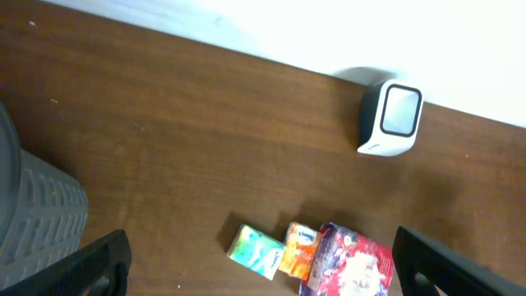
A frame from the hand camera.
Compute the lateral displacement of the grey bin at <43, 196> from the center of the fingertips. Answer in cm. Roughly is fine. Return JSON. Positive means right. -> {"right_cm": -18}
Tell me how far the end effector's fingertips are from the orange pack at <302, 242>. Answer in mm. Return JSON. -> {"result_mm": 350}
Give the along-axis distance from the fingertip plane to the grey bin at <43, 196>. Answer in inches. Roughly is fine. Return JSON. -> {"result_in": 4}
